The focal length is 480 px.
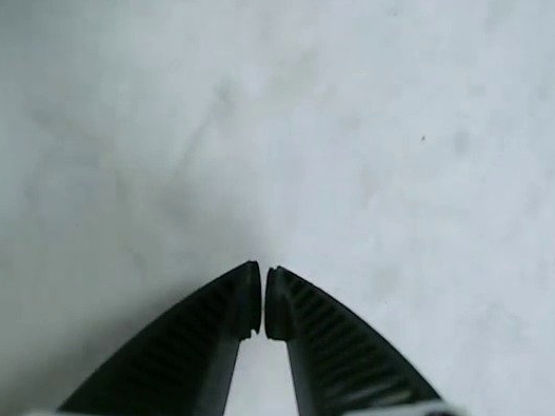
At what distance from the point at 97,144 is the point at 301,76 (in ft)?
0.216

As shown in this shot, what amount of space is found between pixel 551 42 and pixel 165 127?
0.134 meters

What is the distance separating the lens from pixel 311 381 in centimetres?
8.9

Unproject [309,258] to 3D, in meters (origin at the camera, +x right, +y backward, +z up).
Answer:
(0.010, -0.146, -0.015)

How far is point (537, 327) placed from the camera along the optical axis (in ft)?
0.506

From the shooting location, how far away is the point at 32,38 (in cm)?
14.2

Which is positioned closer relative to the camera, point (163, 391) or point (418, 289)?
point (163, 391)

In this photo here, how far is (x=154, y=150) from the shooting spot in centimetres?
14.3

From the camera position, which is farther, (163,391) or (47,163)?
(47,163)

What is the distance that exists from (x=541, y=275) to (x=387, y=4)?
102mm

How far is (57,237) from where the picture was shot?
0.448 feet

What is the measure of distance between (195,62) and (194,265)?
6.2 cm

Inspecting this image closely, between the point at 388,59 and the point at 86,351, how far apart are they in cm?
12.8

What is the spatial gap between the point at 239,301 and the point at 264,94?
6.8 cm

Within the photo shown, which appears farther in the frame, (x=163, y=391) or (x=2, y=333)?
(x=2, y=333)

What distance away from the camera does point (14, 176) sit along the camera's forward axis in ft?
0.449

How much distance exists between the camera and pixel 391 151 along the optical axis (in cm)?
15.3

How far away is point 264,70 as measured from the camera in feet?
0.495

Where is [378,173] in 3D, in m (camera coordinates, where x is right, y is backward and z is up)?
(0.032, -0.152, 0.011)

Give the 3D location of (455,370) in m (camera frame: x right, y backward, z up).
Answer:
(0.055, -0.148, -0.050)

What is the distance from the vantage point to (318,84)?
6.01 inches
